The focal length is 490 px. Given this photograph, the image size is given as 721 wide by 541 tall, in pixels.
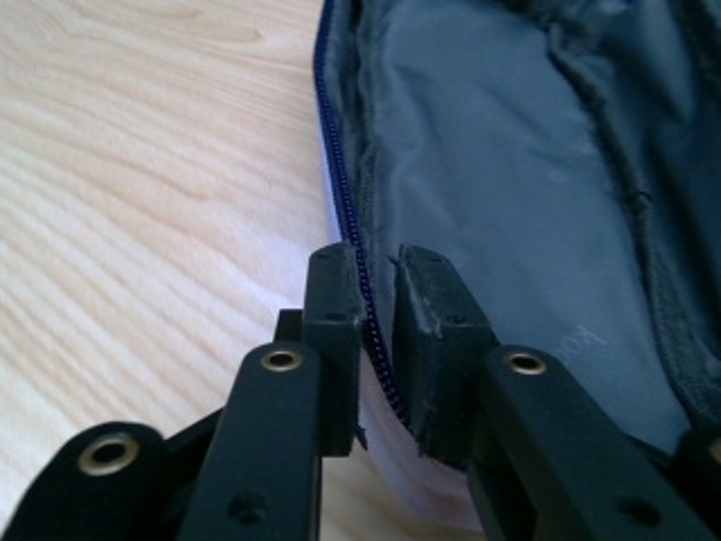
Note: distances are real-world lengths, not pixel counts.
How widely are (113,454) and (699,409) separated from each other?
0.131 metres

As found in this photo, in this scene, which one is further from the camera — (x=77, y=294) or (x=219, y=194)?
(x=219, y=194)

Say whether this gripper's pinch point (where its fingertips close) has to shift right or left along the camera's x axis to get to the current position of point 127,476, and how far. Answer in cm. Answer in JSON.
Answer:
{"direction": "left", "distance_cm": 2.9}

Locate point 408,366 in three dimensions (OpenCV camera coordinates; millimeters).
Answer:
(9, 17, 88)

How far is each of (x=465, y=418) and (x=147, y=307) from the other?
0.381ft

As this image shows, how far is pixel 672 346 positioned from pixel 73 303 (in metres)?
0.183

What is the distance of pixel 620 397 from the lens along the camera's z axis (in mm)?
127

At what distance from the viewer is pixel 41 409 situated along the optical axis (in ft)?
0.453

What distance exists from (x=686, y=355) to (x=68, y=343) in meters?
0.180

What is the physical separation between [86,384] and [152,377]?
0.064 feet

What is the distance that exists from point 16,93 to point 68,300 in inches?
5.02

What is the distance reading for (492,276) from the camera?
6.35 inches

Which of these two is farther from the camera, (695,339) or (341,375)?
(695,339)

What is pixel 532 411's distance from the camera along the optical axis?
0.063 meters

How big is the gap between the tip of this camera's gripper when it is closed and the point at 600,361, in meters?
0.069

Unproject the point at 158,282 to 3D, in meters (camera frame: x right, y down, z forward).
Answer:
(-0.068, 0.004, 0.162)

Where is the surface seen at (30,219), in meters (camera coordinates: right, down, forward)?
(-0.125, -0.019, 0.177)

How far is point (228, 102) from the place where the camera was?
0.699ft

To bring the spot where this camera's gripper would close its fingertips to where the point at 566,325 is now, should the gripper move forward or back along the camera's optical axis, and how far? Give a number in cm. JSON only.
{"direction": "forward", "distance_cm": 3.3}

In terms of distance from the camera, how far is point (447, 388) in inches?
3.07

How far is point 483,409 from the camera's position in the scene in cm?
7.5

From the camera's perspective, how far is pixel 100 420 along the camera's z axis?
13.6 centimetres

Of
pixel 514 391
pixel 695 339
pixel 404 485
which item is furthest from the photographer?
pixel 695 339

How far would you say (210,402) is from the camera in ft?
0.457

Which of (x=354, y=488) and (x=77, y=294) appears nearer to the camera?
(x=354, y=488)

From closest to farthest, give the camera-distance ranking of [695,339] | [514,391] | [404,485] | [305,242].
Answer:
[514,391] → [404,485] → [695,339] → [305,242]

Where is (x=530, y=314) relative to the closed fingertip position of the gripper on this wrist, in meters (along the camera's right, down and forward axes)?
(0.048, 0.007, 0.037)
